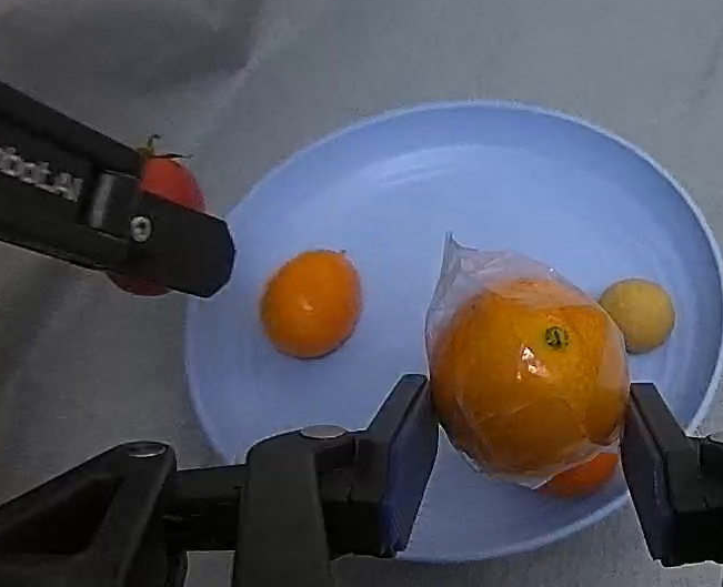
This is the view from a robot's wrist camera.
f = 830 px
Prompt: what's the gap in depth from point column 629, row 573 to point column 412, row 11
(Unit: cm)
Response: 19.2

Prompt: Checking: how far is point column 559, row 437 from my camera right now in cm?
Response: 12.2

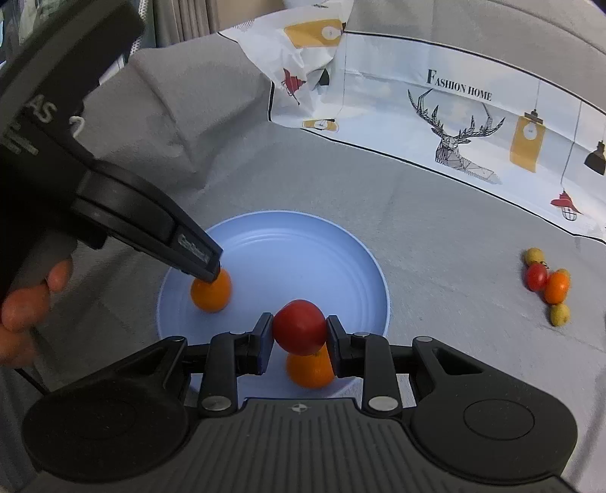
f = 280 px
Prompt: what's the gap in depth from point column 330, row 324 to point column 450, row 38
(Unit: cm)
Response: 21.1

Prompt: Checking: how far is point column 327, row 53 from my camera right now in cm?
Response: 43.9

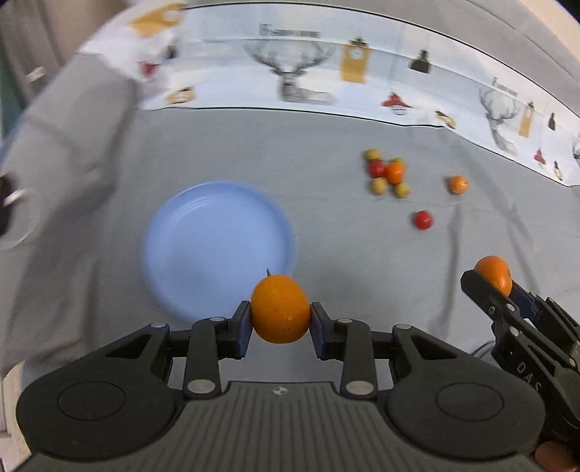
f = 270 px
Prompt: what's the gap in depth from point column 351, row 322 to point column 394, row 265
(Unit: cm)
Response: 26.7

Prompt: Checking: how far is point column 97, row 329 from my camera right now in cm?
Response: 28.3

